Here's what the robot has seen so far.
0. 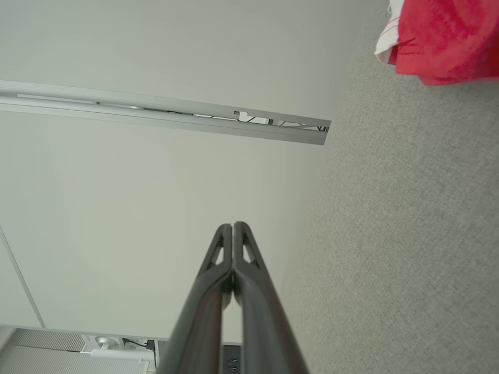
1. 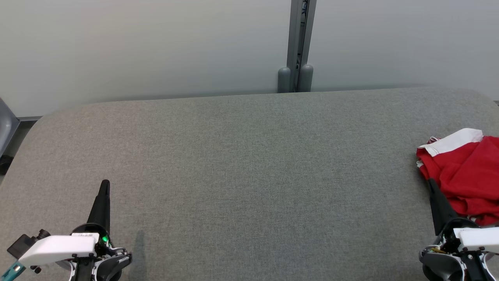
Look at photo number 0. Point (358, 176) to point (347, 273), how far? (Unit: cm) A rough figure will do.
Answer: 10 centimetres.
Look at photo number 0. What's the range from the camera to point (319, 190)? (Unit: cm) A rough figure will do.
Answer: 39 centimetres.
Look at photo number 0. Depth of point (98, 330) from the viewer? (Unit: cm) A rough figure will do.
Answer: 95 centimetres.
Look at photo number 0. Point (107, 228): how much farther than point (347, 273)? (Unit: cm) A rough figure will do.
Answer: 52 centimetres.
